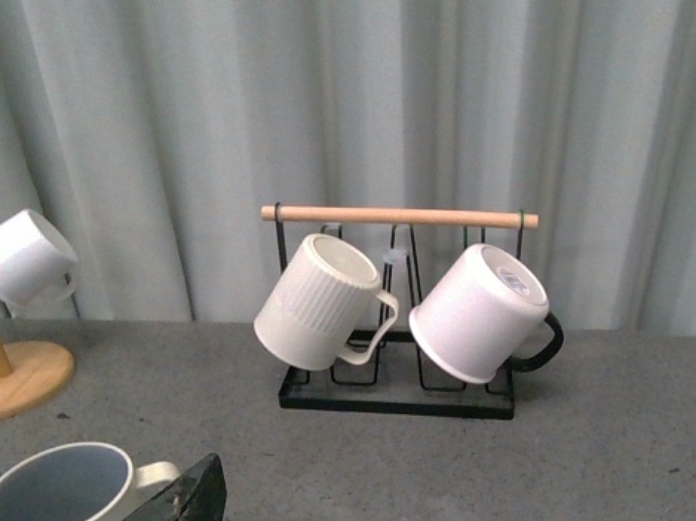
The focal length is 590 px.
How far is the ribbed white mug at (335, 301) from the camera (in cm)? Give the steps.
Real size: about 11.5 cm
Edges: (297, 365), (364, 255)
Size in the image = sqrt((364 - 297)^2 + (365 - 255)^2) = 129 px
Distance = focal length * real size / size in the image = 590 * 11.5 / 129 = 52.6 cm
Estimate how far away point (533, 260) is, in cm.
69.7
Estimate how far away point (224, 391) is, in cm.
59.6
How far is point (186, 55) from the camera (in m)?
0.569
